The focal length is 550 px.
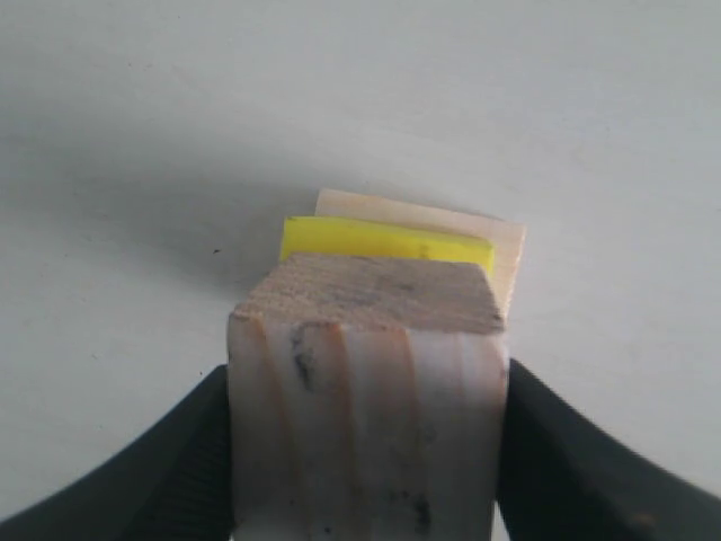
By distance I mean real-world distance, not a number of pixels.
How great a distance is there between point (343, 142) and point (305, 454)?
8.95 inches

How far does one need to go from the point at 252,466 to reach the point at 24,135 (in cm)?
33.6

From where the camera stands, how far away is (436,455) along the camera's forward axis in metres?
0.088

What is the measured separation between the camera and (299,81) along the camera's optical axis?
0.303m

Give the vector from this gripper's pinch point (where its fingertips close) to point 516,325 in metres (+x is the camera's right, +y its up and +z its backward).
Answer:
(0.080, -0.006, -0.166)

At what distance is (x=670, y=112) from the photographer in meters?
0.266

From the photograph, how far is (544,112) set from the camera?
278 mm

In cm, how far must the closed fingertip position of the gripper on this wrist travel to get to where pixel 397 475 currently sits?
2.4

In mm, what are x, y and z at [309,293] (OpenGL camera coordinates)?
(-10, -9, -108)

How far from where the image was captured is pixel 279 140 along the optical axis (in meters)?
0.307

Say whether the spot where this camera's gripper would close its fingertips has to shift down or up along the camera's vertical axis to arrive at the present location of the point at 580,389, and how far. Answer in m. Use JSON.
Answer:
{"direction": "down", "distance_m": 0.037}

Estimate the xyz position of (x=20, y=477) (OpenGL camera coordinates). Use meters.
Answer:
(-0.214, -0.145, -0.355)

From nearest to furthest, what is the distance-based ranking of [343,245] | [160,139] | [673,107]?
1. [343,245]
2. [673,107]
3. [160,139]

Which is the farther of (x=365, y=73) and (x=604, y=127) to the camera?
(x=365, y=73)

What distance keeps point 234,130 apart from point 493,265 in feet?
0.572

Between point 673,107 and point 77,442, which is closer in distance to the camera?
point 673,107

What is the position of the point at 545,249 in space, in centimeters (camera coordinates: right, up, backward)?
(9.5, 0.0, -28.1)

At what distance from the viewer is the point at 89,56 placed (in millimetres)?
327

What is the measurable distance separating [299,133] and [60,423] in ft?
0.762

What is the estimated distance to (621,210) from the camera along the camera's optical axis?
0.273 meters

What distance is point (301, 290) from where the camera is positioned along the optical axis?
11.1 centimetres

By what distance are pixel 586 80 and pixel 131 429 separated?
319 millimetres

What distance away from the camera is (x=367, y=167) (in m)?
0.298

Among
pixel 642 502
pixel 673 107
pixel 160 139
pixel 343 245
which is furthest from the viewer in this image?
pixel 160 139

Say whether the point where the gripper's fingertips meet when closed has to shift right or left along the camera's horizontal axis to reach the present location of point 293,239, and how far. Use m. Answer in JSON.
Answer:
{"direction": "left", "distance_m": 0.021}

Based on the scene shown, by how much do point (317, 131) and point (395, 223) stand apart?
0.109 m

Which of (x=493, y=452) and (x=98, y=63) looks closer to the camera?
(x=493, y=452)
